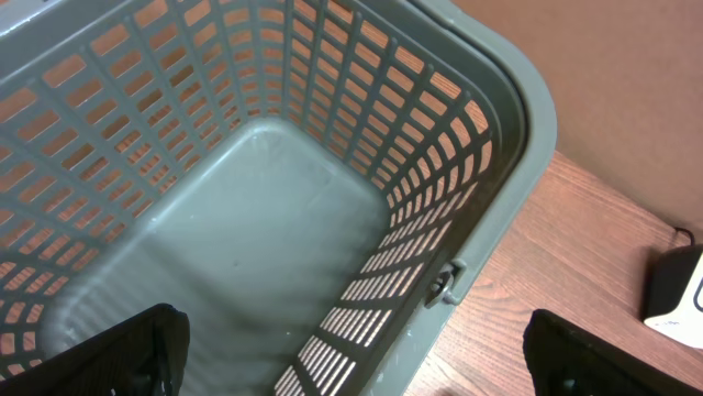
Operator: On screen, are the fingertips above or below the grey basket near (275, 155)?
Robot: below
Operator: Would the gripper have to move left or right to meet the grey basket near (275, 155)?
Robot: left
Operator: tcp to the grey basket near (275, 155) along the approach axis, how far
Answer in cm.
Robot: around 37.5 centimeters
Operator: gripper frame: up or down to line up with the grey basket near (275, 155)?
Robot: down
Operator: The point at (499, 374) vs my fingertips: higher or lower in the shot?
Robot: lower
